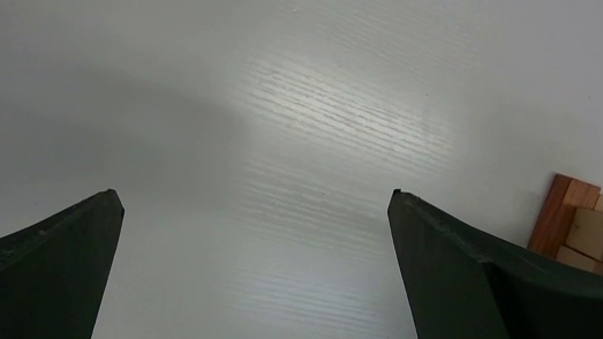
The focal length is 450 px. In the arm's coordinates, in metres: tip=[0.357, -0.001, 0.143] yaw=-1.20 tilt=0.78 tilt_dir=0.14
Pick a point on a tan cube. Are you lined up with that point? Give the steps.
Tan cube: at (589, 239)
Where the gripper would land, going straight down: (214, 149)
Offset right in the image ≈ 0.258 m
Offset up in the image ≈ -0.070 m
Image right, in the arm's axes = (cos(yaw), sin(yaw)) = (cos(-1.20), sin(-1.20)) = (0.362, -0.932)
Image up, in the arm's axes = (-sin(yaw), cos(yaw)) = (0.932, 0.362)
Move = offset right × image right + offset up × image up = 0.258 × (0.362, -0.932) + (-0.070) × (0.932, 0.362) = (0.028, -0.266) m
Goal = tip + move = (0.357, -0.001) + (0.028, -0.266) = (0.385, -0.267) m
Distance to move = √(0.028² + (-0.266)²) = 0.267 m
Lined up (within 0.02 m)? 0.267 ≥ 0.02, so no
